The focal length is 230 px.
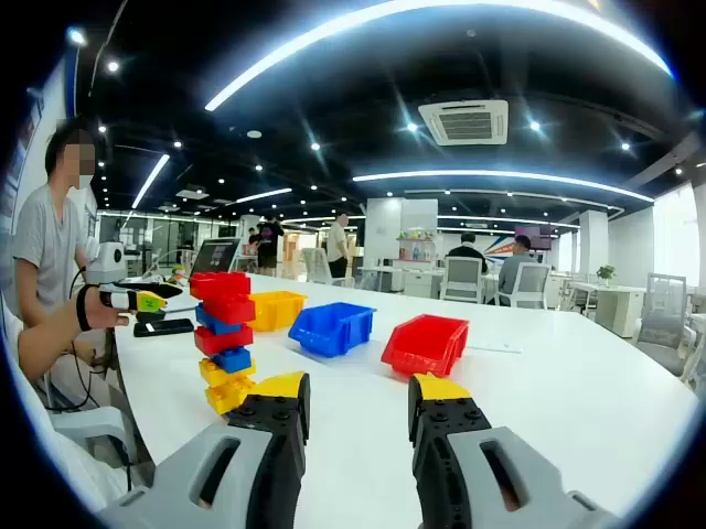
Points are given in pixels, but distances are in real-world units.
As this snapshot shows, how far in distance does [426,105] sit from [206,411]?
8.334ft

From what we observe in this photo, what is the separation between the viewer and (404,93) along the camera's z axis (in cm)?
197.1

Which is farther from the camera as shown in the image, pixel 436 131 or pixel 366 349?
pixel 436 131

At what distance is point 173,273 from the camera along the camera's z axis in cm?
100.2

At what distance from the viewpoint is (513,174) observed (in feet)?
10.297

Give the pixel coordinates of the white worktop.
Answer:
(573,386)

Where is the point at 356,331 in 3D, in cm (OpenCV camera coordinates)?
(-0.3, 13.8, 48.7)

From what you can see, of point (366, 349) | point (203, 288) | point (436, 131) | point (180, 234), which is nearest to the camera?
point (203, 288)

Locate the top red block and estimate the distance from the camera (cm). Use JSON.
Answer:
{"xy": [220, 285], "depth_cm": 20.1}

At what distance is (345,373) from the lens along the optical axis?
37.7cm

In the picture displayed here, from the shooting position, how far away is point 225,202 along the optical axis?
4.867m

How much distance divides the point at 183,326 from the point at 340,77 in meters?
2.493

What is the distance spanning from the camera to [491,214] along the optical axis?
4770 mm

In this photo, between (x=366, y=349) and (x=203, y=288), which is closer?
(x=203, y=288)

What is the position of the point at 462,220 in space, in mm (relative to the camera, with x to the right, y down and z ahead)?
(2399, -1053, 4892)

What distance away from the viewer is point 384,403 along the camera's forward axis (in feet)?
0.943

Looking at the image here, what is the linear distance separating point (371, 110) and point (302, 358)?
9.378 feet

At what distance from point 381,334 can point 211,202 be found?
5818mm

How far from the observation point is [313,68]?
1639 mm
